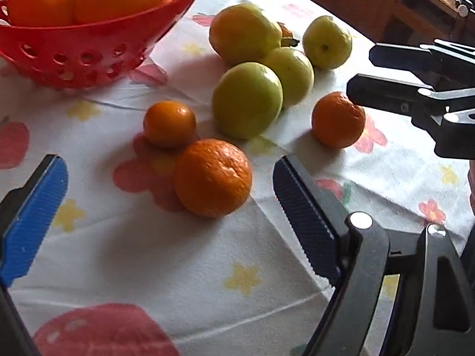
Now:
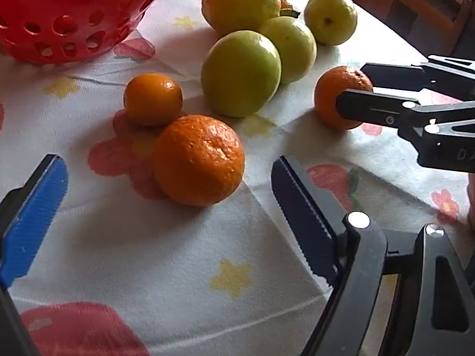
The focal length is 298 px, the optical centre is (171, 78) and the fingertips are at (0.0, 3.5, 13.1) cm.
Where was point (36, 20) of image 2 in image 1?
[64, 52]
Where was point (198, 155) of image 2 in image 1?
[214, 174]
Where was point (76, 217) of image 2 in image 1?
[104, 228]
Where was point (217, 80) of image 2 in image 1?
[225, 105]
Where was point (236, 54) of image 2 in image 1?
[243, 83]
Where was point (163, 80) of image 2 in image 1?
[179, 107]
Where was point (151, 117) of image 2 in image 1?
[169, 140]
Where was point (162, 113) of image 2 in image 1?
[178, 136]
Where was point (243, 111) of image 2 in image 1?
[249, 133]
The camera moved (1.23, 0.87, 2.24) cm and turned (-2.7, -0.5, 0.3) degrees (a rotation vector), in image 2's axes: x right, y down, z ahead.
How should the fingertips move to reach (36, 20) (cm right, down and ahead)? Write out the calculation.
Match in image 1: (64, 52)
Lens distortion: too large to triangulate
Depth by eye ≈ 15.6 cm
Right of the camera ≈ -7.7 cm
Down from the camera ≈ -3.3 cm
From the fingertips = (right, down, depth) - fingertips = (-7.7, -3.3, 15.6) - (0.0, 3.5, 13.1) = (-7.7, -6.8, 2.5) cm
Would closing now pinch that exact spot? no
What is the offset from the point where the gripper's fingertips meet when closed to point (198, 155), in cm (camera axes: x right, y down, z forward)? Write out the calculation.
Match in image 1: (214, 174)
Lens distortion: too large to triangulate
Depth by eye ≈ 12.6 cm
Right of the camera ≈ 1.2 cm
Down from the camera ≈ 3.4 cm
From the fingertips = (right, down, depth) - fingertips = (1.2, 3.4, 12.6) - (0.0, 3.5, 13.1) = (1.2, -0.1, -0.5) cm
Would closing now pinch that exact spot? yes
